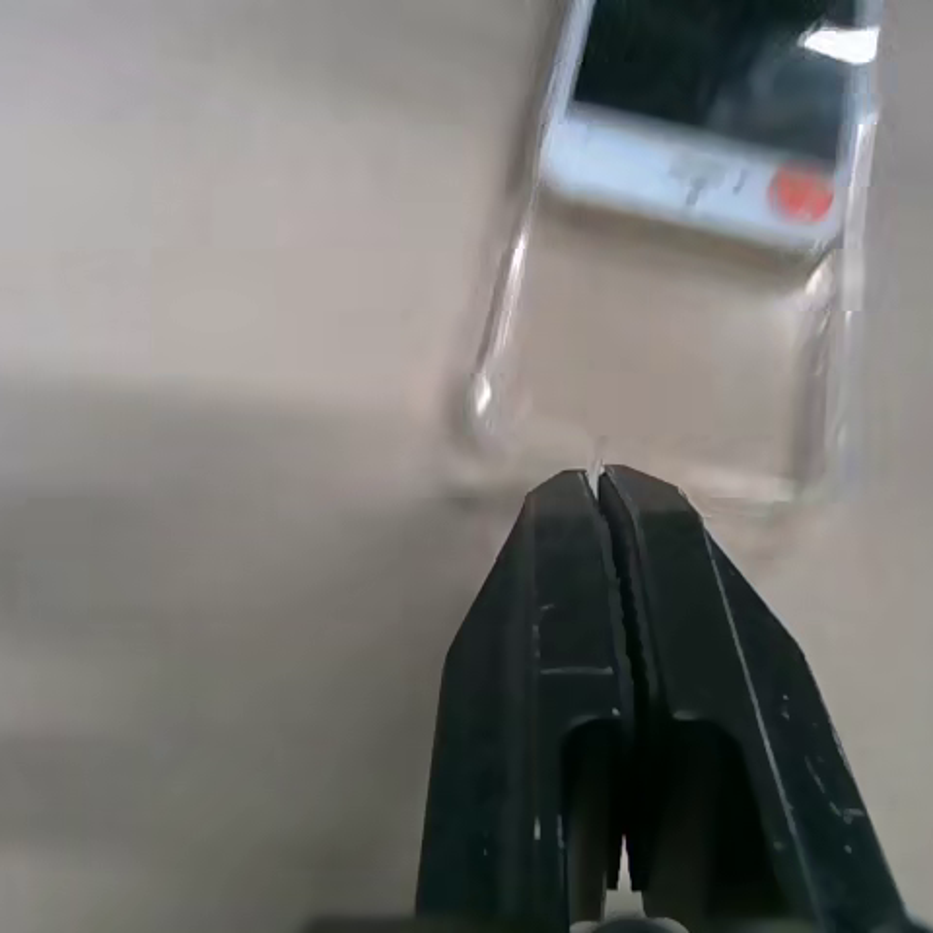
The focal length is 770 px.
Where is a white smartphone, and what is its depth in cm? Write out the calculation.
Pixel: (725, 156)
Endpoints: (546, 101), (856, 128)
Size in pixels = √((856 − 546)² + (128 − 101)²) = 311 px
Actual size ≈ 5.2 cm
Distance from the camera = focal length × actual size / size in pixels = 770 × 5.2 / 311 = 12.9 cm
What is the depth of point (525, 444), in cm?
11.2
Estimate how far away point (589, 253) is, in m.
0.12
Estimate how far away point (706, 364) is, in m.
0.12
